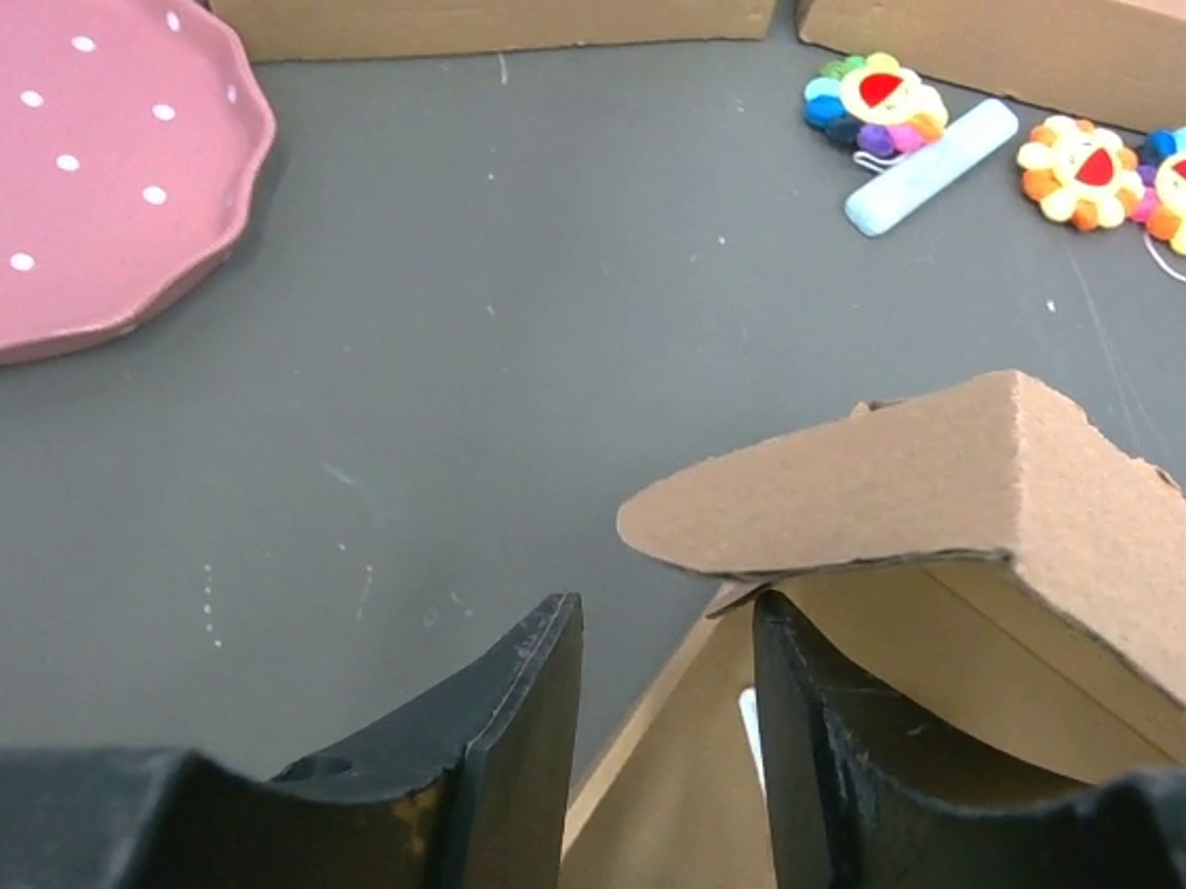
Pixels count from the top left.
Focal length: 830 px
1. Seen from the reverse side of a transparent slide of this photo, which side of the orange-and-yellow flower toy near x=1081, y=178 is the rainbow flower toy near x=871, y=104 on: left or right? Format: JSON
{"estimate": "right"}
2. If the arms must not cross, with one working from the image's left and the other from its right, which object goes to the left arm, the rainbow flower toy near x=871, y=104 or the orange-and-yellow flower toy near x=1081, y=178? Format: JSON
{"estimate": "the rainbow flower toy"}
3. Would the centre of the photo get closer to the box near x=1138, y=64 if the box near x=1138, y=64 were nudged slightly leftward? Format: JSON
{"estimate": "yes"}
